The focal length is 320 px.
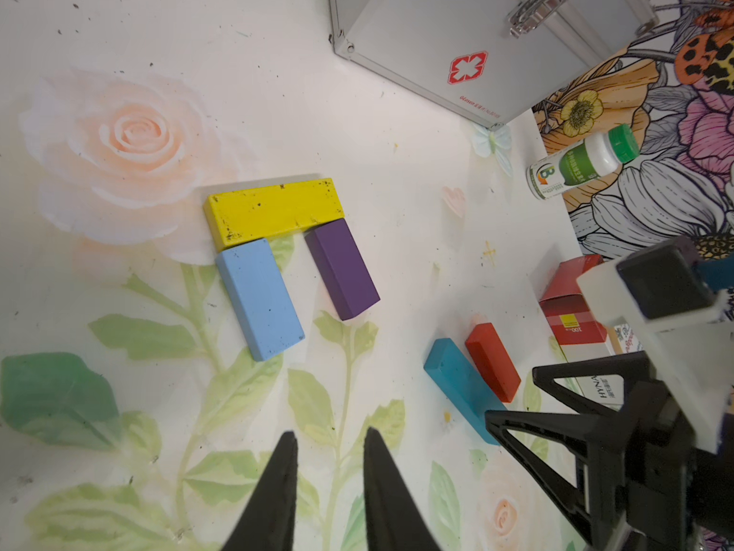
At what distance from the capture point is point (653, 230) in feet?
1.728

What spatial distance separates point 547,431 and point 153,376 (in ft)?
0.757

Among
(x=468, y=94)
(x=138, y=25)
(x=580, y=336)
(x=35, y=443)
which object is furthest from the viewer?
(x=580, y=336)

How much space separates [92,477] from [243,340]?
0.271ft

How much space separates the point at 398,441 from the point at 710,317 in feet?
0.582

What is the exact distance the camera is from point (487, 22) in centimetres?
27.9

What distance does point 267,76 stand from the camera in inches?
9.08

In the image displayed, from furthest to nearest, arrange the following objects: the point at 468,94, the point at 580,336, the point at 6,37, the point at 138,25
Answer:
the point at 580,336
the point at 468,94
the point at 138,25
the point at 6,37

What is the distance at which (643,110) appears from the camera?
0.513 metres

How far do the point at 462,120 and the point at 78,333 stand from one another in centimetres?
41.1

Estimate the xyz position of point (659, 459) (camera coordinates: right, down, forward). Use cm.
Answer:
(13.9, 8.3, 17.1)

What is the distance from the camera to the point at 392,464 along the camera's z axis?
0.267ft

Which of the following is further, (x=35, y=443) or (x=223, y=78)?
(x=223, y=78)

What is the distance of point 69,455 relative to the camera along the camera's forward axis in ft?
0.399

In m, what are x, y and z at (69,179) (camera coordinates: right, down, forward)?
(-0.146, -0.044, 0.141)

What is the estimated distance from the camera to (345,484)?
197 mm

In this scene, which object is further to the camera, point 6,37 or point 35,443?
point 6,37

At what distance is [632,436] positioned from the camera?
18.4 cm

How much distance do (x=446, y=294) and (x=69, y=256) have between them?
0.878ft

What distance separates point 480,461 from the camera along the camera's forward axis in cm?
27.8

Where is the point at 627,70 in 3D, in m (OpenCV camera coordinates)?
(0.387, -0.288, 0.518)

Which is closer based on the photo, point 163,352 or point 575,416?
point 163,352

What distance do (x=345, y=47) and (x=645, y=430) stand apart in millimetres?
324
